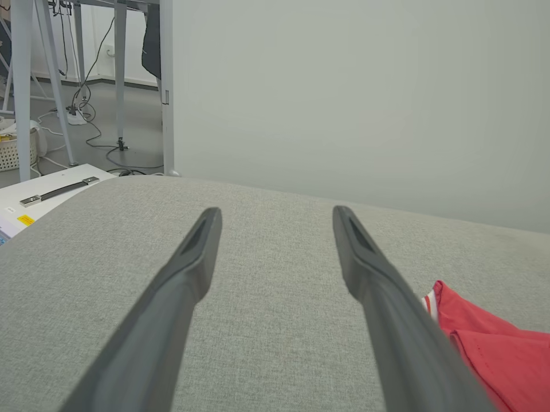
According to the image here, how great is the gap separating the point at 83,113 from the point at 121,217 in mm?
1655

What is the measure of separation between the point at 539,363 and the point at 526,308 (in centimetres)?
10.6

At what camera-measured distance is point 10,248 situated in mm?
277

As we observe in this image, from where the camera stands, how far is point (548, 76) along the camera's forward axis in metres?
0.519

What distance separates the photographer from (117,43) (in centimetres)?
112.4

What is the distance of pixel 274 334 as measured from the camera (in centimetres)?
23.2

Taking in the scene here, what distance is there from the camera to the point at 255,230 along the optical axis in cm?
35.0

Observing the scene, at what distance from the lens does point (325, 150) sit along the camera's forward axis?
0.640 m

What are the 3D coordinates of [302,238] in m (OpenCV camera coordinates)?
(0.034, 0.040, 0.350)

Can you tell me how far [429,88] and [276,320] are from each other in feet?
1.810

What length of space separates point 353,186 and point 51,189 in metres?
0.741

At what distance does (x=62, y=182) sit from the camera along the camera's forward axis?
68.9 centimetres

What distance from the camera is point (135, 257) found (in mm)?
281

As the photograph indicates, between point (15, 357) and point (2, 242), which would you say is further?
point (2, 242)

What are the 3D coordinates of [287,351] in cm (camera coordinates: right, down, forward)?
(1.0, 11.5, 22.2)

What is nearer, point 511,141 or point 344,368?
point 344,368

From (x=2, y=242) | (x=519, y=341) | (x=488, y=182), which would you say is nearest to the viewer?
(x=519, y=341)

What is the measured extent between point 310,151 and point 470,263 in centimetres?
38.5

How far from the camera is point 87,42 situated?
2.020 metres

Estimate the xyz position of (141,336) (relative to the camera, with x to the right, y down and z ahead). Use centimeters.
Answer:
(-3.0, 2.9, 6.1)

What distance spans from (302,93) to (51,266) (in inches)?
20.55

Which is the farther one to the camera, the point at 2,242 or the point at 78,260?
the point at 2,242

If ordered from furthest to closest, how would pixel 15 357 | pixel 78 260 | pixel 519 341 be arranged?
pixel 78 260 → pixel 519 341 → pixel 15 357
